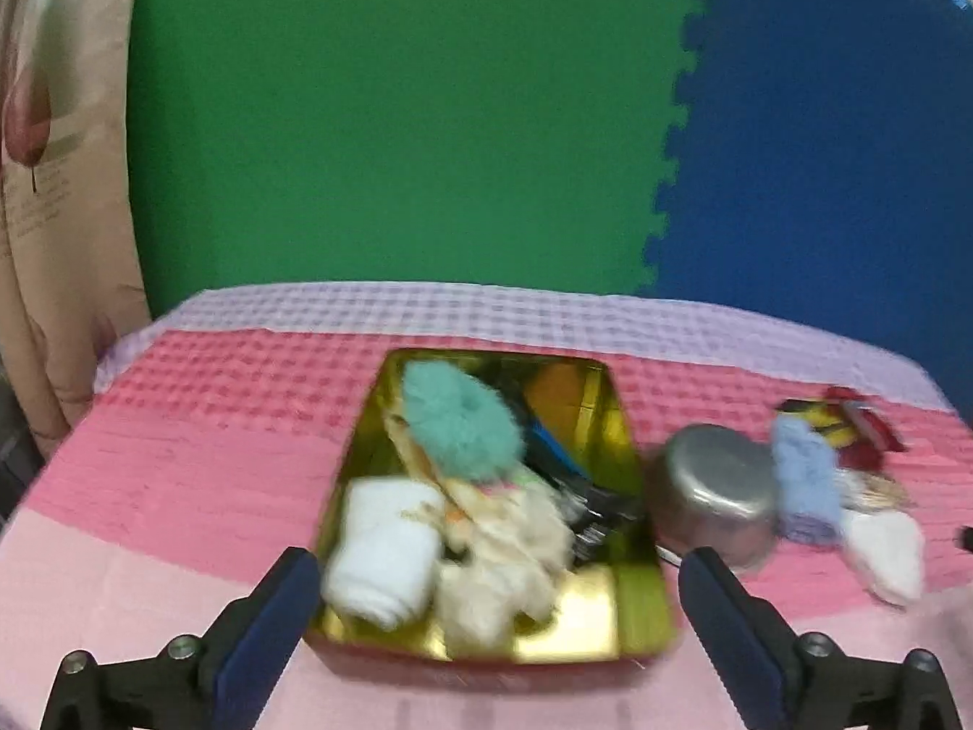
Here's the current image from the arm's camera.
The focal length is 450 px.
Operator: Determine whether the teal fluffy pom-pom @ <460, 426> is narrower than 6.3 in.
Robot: Yes.
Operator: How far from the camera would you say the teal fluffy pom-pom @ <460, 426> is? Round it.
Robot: Roughly 25 cm.
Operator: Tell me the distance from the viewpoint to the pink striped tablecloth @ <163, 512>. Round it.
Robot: Roughly 25 cm.
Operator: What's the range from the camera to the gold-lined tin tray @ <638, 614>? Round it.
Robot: Roughly 21 cm.
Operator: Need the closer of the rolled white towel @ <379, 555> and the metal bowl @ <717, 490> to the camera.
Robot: The rolled white towel.
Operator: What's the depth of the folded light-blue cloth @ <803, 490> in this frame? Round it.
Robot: Roughly 26 cm.
